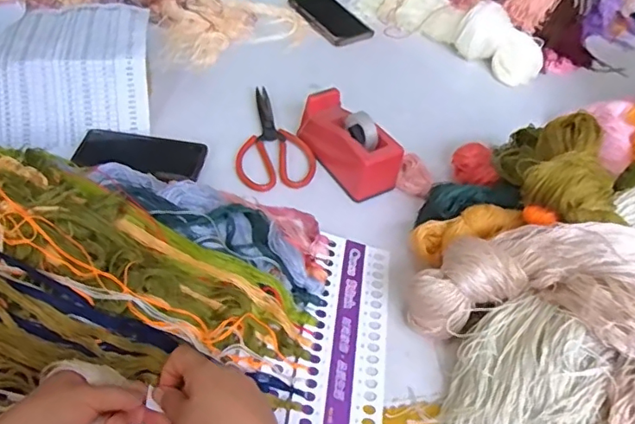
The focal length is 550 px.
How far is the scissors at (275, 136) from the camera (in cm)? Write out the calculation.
Opposite edges: (264, 87), (264, 192)
Real size across the view ≈ 14.4 cm
Size in the image = 192 − 87 = 105 px
Depth = focal length × real size ÷ size in the image = 550 × 14.4 ÷ 105 = 75.4 cm
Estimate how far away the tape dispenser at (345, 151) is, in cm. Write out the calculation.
Opposite edges: (306, 98), (395, 186)
Real size across the view ≈ 15.9 cm
Size in the image = √((395 − 306)² + (186 − 98)²) = 125 px
Depth = focal length × real size ÷ size in the image = 550 × 15.9 ÷ 125 = 70.0 cm
